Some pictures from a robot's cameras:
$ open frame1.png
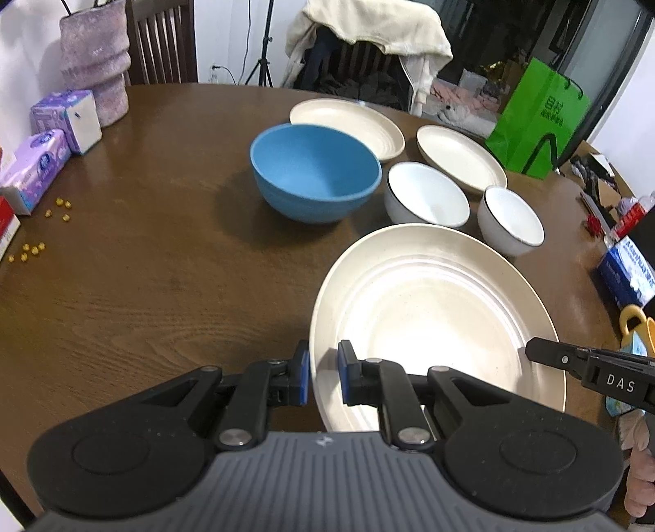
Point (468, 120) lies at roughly 234.0 centimetres from the camera.
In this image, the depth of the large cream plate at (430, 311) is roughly 20.3 centimetres.
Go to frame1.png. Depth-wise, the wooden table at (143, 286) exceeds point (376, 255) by 8.1 centimetres.
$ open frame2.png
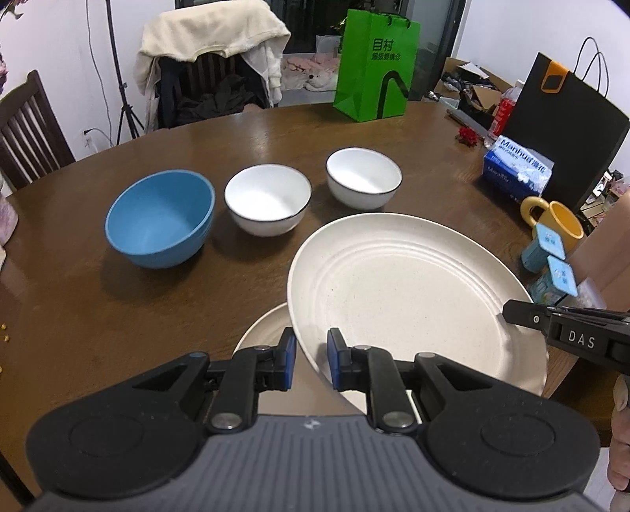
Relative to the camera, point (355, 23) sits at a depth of 47.2 centimetres.
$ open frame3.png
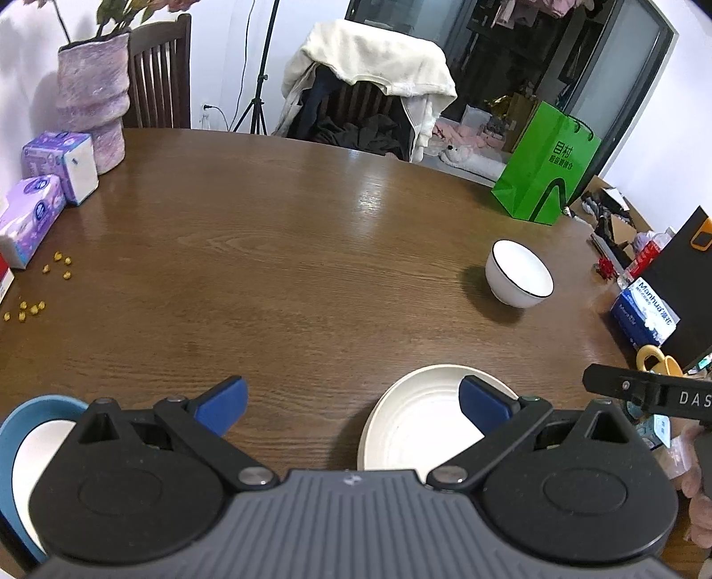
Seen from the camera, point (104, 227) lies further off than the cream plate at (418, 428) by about 6.5 centimetres.
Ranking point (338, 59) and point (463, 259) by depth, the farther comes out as point (338, 59).
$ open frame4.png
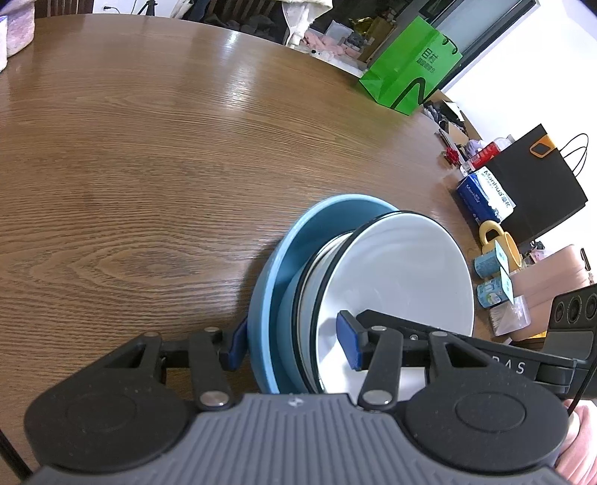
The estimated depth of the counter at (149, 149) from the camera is 24.5 centimetres.
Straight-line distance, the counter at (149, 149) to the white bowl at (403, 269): 25.8 centimetres.
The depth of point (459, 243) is 51.2 centimetres.
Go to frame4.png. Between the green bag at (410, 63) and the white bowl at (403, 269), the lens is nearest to the white bowl.
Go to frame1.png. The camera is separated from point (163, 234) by 31.4 centimetres.
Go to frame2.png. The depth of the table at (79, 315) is 29.8 centimetres.
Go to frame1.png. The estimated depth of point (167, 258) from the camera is 29.9 centimetres.
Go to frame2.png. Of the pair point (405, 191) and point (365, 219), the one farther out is point (405, 191).
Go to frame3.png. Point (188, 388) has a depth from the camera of 27.5 centimetres.
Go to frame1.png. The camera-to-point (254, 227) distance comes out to 34.4 centimetres.
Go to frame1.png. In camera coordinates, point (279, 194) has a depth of 29.3 centimetres.
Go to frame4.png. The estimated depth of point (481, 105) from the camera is 204.8 centimetres.
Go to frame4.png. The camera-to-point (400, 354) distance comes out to 8.1 centimetres.
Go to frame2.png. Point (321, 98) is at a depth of 238.2 centimetres.
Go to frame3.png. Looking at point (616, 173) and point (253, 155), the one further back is point (616, 173).
